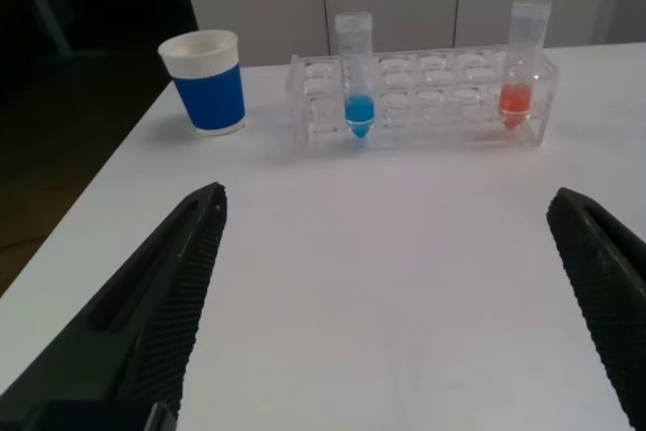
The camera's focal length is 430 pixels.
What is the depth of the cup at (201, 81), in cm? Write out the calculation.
Real span ≈ 10.6 cm
Edges: (197, 32), (207, 134)
Span in the image = √((207 - 197)² + (134 - 32)²) = 102 px
Depth = focal length × real span / span in the image = 430 × 10.6 / 102 = 44.7 cm
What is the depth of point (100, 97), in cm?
243.8
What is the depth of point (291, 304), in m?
0.286
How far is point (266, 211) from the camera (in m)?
0.362
